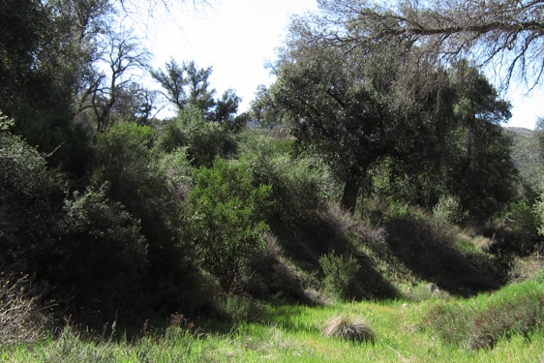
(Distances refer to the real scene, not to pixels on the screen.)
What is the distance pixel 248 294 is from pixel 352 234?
8.99 meters

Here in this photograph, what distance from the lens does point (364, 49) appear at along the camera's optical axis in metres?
10.1

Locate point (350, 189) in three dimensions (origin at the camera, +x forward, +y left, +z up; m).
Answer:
(24.48, -3.58, -0.35)

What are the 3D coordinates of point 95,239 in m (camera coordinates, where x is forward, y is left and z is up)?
(10.39, 3.07, -1.04)

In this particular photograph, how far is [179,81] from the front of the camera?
50603 mm

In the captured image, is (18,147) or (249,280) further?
(249,280)

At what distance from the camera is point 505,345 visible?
7.38 m

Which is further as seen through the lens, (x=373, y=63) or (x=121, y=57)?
(x=121, y=57)

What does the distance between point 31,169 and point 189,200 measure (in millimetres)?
4524

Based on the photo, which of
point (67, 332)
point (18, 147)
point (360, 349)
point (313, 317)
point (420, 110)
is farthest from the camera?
point (420, 110)

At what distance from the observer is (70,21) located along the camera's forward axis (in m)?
6.25

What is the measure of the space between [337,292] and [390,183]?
10.9 meters

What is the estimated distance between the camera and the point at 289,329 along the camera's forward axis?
1100 cm

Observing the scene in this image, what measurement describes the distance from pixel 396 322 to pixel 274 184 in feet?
36.0

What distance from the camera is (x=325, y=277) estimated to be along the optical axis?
17866 mm

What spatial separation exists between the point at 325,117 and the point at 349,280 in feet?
28.8

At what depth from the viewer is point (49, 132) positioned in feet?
39.9

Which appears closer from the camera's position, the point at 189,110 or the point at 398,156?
the point at 398,156

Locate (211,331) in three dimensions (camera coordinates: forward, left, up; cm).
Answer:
(1003, 104, -268)

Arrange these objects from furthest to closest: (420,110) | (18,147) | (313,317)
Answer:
(420,110) → (313,317) → (18,147)

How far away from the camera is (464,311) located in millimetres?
9823

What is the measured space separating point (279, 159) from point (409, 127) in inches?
226

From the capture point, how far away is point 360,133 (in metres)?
23.1
